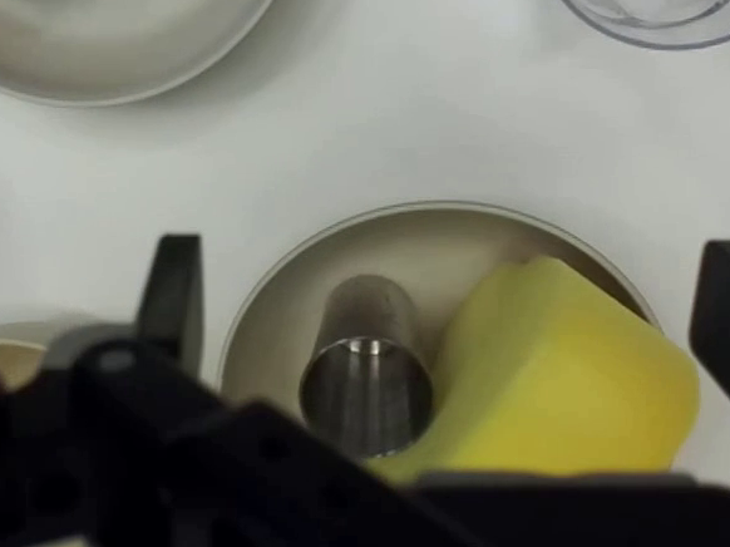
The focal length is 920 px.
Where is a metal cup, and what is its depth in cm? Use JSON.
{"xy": [363, 384], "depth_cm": 41.5}
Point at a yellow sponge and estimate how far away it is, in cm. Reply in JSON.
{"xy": [563, 382], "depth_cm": 35.2}
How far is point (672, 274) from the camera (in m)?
0.468
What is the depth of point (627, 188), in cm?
45.9
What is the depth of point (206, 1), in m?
0.440
